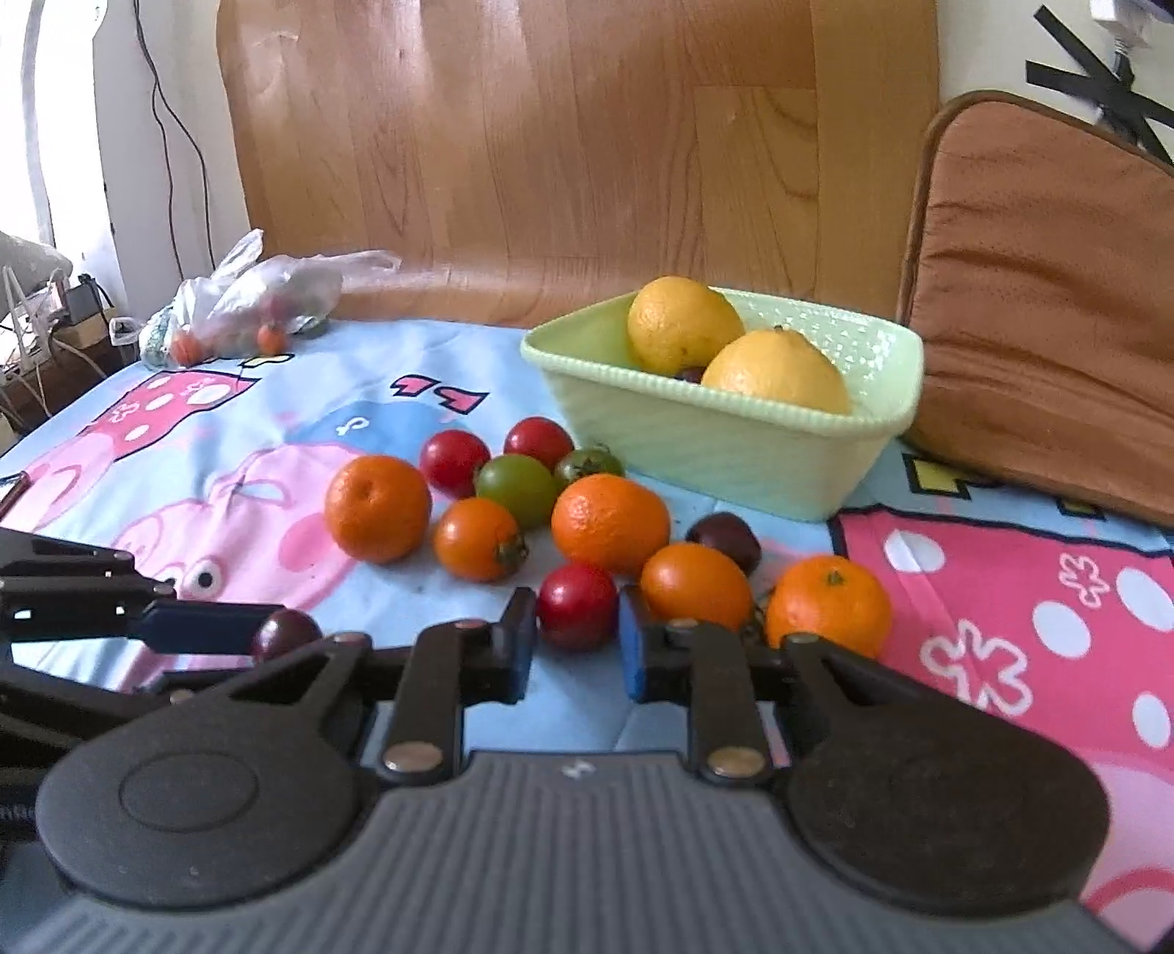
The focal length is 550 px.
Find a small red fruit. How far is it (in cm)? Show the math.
Location: (454, 455)
Endpoints: (439, 491), (466, 431)
Size in pixels = √((466 - 439)² + (491 - 431)²) = 66 px
Real size ≈ 2.8 cm
Depth = focal length · real size / size in pixels = 550 · 2.8 / 66 = 23.3 cm
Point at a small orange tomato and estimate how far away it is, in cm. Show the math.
Location: (478, 544)
Endpoints: (436, 557), (517, 524)
Size in pixels = √((517 - 436)² + (557 - 524)²) = 87 px
Real size ≈ 3.1 cm
Depth = focal length · real size / size in pixels = 550 · 3.1 / 87 = 19.6 cm
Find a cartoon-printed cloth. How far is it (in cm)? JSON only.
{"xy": [1033, 607], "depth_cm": 14.5}
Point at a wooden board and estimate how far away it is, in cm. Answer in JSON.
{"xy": [544, 157], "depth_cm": 39.3}
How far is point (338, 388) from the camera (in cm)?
34.8
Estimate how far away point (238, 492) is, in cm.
24.4
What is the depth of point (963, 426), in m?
0.245
